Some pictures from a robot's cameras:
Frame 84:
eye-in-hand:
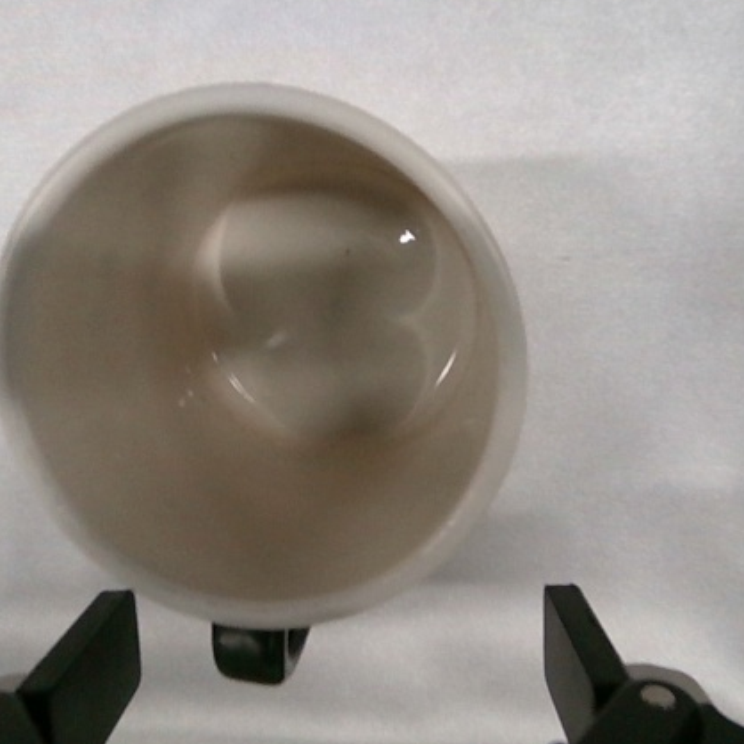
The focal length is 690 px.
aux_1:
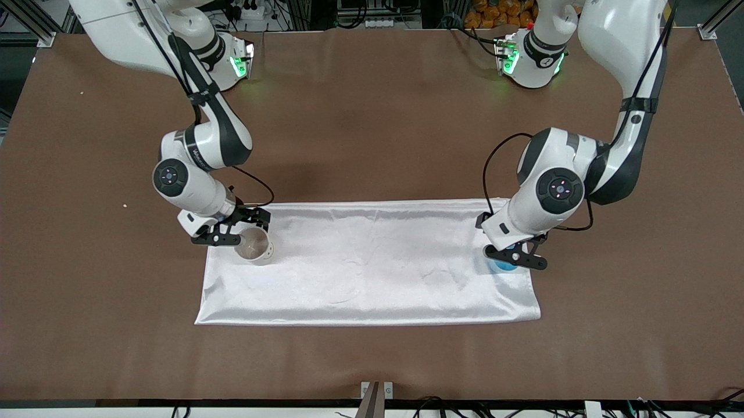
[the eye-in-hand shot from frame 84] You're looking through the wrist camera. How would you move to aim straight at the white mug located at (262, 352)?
Left: 0.025 m, up: 0.054 m.
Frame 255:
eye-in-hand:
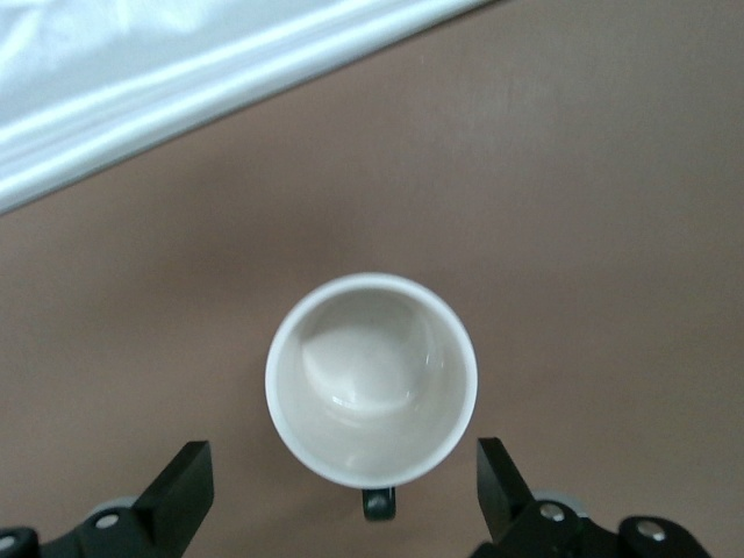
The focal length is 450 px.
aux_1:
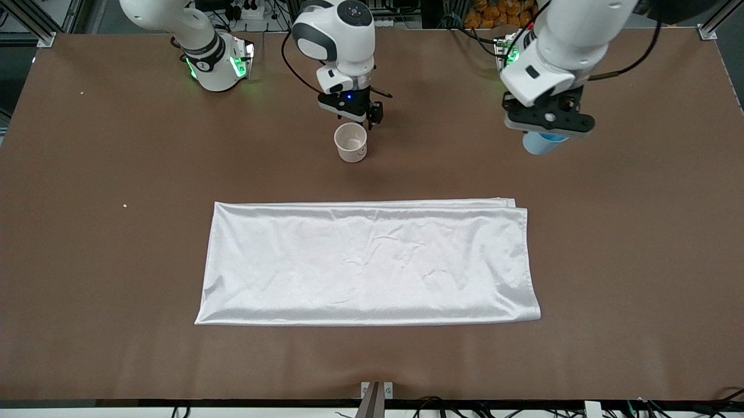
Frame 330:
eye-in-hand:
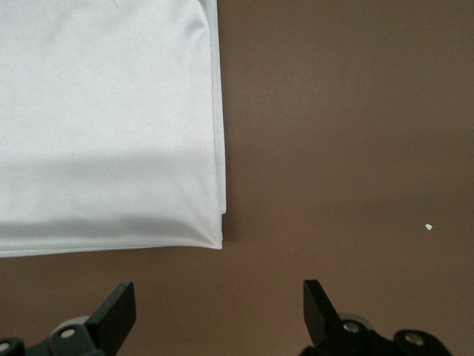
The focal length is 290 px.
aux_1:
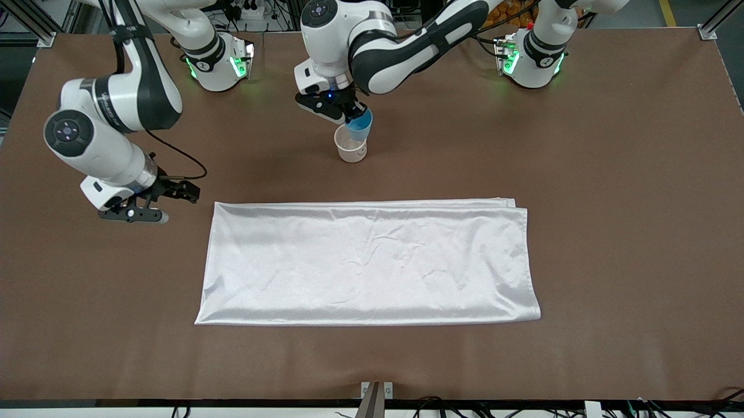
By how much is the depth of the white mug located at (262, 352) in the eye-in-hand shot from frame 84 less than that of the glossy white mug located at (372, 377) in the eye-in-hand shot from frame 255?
0.088 m.
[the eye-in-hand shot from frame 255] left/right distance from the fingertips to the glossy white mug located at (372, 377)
Right: 0.011 m.
